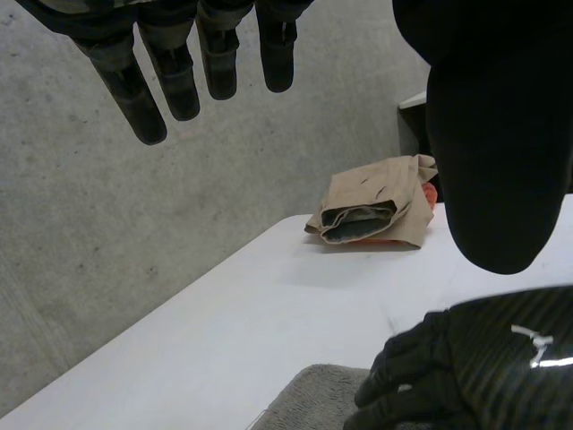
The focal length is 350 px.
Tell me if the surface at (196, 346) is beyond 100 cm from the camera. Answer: No
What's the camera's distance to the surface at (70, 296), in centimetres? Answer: 62
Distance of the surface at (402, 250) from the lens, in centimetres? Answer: 61
